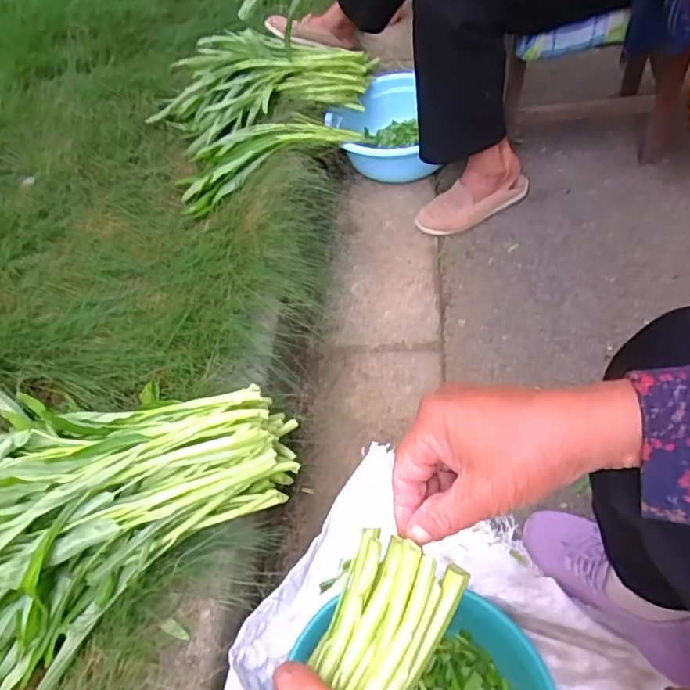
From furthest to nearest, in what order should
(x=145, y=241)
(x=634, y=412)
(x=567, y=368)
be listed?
1. (x=145, y=241)
2. (x=567, y=368)
3. (x=634, y=412)

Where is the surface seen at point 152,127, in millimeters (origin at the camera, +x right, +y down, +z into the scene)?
(-461, -518, 1365)

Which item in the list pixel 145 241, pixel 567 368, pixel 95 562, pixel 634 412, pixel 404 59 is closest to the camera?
pixel 634 412

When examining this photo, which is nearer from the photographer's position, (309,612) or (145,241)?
(309,612)

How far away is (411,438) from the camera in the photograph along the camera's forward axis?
0.304m

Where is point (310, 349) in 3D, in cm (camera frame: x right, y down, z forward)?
(-6.0, 0.8, 100.6)

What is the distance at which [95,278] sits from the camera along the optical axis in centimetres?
107.8

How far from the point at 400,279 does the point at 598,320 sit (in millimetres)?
355

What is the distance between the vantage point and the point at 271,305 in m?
0.907

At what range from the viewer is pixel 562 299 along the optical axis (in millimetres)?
1026

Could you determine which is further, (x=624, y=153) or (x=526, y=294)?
(x=624, y=153)

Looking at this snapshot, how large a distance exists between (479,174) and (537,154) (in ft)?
0.818

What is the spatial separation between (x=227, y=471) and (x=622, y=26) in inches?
36.62

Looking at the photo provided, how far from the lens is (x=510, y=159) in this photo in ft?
3.514

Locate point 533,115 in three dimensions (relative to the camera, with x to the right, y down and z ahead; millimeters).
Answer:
(365, -443, 1103)

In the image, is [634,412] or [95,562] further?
[95,562]

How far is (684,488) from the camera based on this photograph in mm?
274

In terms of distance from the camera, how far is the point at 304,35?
147.1 centimetres

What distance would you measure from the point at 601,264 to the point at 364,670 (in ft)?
3.116

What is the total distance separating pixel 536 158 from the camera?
1.245 meters

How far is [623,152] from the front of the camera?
1.168 metres

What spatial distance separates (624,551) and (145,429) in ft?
1.716

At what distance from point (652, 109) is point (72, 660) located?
1.276 meters
